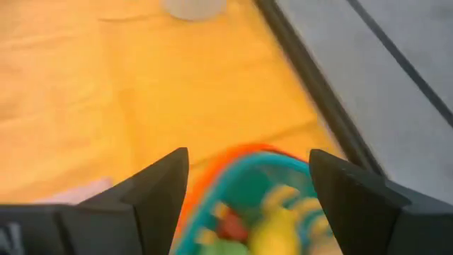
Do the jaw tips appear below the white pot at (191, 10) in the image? Yes.
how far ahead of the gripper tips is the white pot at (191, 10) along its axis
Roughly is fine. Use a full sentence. Looking down the gripper's axis, the fingertips are behind the white pot at (191, 10) by 25 cm.
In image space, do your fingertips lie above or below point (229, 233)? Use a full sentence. The fingertips appear above point (229, 233) in the frame.
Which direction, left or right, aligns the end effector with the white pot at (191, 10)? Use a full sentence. To center on the white pot at (191, 10), the arm must translate left.
